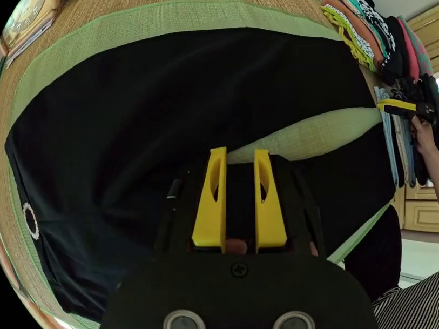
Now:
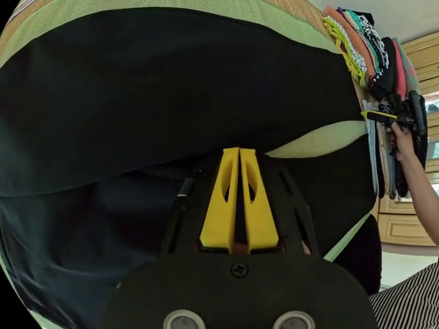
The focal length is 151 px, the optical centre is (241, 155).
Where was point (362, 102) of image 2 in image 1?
[373, 89]
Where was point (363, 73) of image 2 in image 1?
[371, 58]
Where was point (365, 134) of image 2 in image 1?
[380, 122]
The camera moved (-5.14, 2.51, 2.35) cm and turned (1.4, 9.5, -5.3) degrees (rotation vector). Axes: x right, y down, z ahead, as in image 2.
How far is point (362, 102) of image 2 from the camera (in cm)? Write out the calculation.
Match in image 1: (373, 89)
Lens distortion: too large to triangulate
Estimated depth ≈ 62.9 cm
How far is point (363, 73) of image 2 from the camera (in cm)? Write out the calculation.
Match in image 1: (371, 58)
Lens distortion: too large to triangulate
Estimated depth ≈ 55.1 cm
